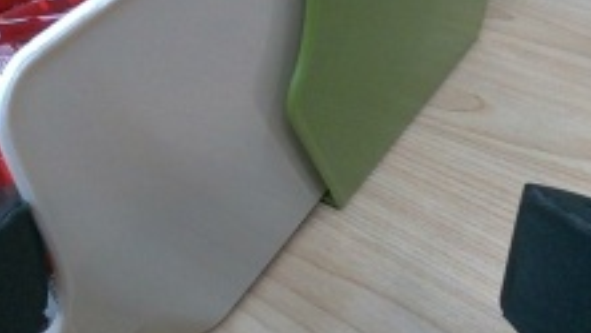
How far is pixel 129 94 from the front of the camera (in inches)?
3.34

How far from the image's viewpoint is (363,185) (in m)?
0.208

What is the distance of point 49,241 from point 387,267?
0.121m

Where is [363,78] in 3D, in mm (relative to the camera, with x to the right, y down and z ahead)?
(18, -24, 167)

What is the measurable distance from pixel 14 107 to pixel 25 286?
0.026m

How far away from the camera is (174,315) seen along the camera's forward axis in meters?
0.139

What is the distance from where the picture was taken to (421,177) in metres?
0.210

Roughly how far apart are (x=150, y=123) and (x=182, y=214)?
2.9 cm

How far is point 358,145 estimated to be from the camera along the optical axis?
185 mm

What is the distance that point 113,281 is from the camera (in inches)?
3.99

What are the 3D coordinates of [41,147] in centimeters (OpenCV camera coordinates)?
(-3.5, -0.3, 7.6)

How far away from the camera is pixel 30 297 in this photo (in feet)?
0.262

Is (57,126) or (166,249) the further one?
(166,249)

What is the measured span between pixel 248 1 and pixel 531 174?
5.74 inches

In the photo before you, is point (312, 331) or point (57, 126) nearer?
point (57, 126)

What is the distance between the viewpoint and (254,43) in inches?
4.23

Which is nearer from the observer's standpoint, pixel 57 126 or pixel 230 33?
pixel 57 126

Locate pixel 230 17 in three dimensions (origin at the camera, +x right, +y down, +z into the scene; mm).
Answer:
(-11, -25, 96)

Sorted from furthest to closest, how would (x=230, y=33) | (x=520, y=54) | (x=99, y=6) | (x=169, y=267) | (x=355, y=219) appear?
(x=520, y=54)
(x=355, y=219)
(x=169, y=267)
(x=230, y=33)
(x=99, y=6)

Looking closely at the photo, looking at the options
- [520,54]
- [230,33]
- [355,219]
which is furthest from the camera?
[520,54]

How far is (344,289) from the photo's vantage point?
178mm

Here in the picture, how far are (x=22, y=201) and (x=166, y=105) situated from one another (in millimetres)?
27

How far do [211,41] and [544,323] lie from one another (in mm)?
68
